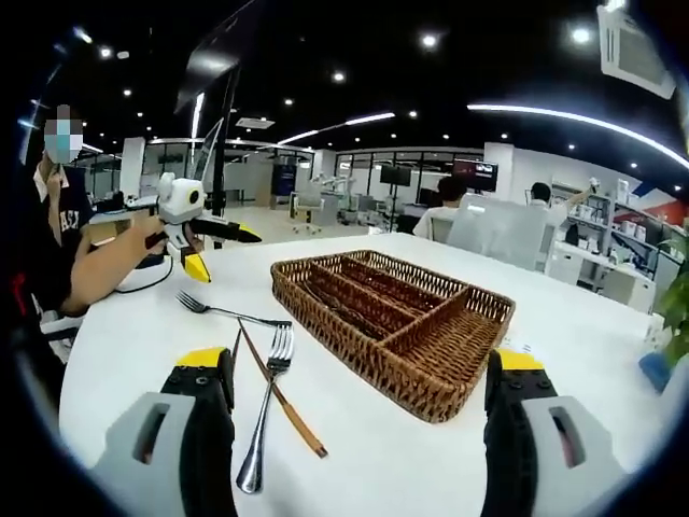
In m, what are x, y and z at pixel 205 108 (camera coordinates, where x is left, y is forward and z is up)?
(3.174, 3.266, 2.966)

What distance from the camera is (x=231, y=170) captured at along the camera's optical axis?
4951 millimetres

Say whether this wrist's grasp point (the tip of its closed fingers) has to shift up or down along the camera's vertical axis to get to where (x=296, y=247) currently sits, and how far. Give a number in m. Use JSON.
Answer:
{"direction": "up", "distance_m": 0.065}

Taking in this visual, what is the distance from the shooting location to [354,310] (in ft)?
1.116

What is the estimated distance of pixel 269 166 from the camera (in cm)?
530.1

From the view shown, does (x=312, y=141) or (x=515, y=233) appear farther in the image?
(x=312, y=141)

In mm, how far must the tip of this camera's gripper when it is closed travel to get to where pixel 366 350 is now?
90

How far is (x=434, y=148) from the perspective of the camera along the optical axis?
5400 mm

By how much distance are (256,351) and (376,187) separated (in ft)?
18.940

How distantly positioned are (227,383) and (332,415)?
12.8 centimetres

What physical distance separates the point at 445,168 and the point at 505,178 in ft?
5.439

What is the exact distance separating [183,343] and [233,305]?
118 mm

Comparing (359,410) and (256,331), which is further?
(256,331)

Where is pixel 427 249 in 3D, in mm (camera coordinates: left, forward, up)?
(-271, 847, 4)

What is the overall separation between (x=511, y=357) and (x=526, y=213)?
966 millimetres

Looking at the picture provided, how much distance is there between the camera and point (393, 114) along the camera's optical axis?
13.909 ft

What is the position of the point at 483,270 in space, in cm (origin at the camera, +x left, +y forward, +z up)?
(-40.0, 64.2, -6.5)

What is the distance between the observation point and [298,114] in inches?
176.73

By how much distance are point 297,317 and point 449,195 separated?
1824 mm

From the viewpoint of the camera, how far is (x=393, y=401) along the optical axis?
0.187 meters

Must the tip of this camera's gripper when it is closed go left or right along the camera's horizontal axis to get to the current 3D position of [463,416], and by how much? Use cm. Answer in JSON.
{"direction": "right", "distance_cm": 9.4}

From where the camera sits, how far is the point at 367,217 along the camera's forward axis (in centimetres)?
541.7

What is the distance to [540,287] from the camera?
0.525 m

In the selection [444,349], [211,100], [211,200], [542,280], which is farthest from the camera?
[211,100]

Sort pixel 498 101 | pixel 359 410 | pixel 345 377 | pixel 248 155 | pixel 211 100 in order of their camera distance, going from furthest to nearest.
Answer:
pixel 248 155 → pixel 211 100 → pixel 498 101 → pixel 345 377 → pixel 359 410

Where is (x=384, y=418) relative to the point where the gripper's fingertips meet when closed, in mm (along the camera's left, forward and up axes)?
(-14, 39, -99)
